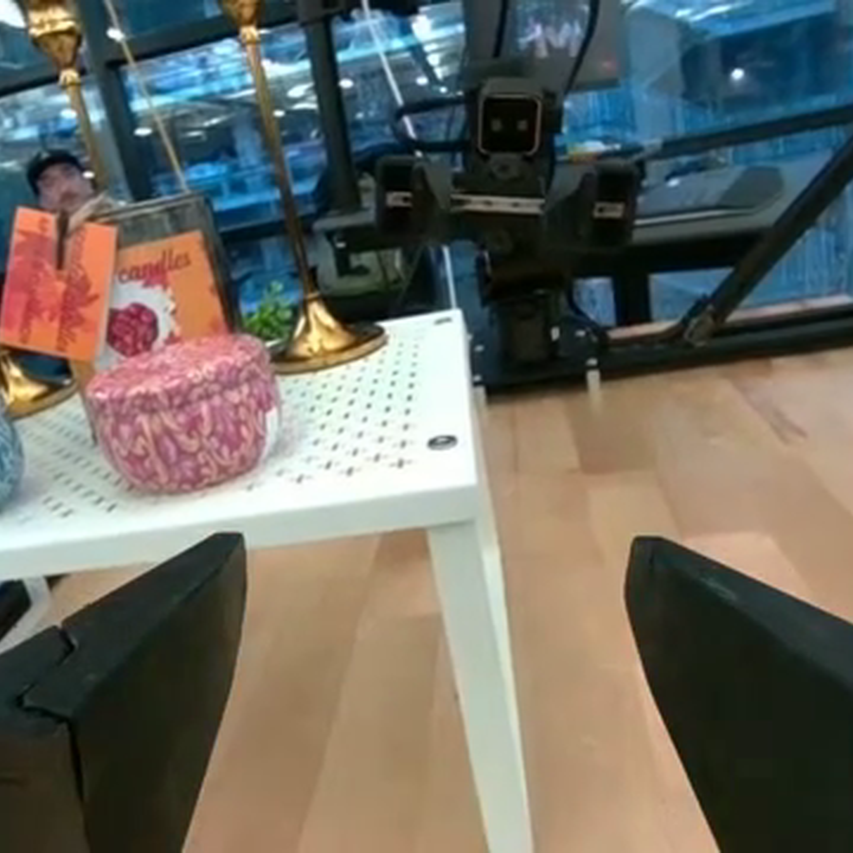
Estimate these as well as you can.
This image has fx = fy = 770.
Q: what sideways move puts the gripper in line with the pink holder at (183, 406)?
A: 66 millimeters left or so.
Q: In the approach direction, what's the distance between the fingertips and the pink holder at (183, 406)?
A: Something like 128 millimeters.
